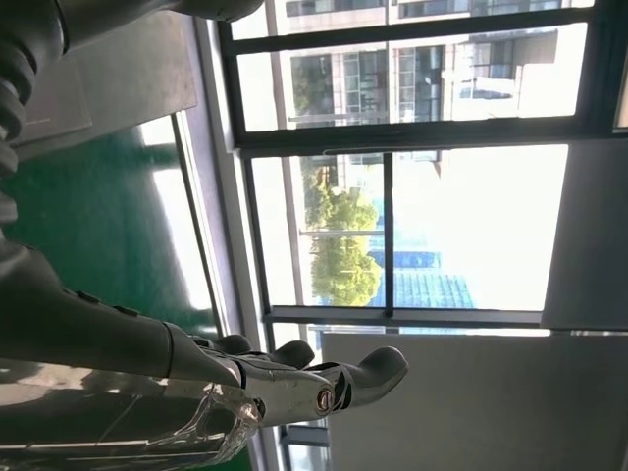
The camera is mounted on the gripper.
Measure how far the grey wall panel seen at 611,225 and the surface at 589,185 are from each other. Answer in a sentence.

distance from the grey wall panel seen at 611,225 to the surface at 589,185 is roughly 0.5 ft

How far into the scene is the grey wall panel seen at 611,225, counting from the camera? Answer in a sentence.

The z-distance from the camera to the grey wall panel seen at 611,225 is 5.1 ft.

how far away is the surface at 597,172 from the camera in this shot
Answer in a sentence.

The depth of the surface at 597,172 is 5.0 ft.

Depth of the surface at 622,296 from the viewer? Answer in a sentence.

Seen from the camera, the surface at 622,296 lies at a depth of 5.2 ft.

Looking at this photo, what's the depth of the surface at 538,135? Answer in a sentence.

Relative to the camera, the surface at 538,135 sits at a depth of 5.2 ft.

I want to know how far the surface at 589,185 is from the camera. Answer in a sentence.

From the lens, the surface at 589,185 is about 5.0 ft away.

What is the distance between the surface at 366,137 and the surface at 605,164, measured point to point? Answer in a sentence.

As the crow flies, the surface at 366,137 to the surface at 605,164 is 2.8 ft.

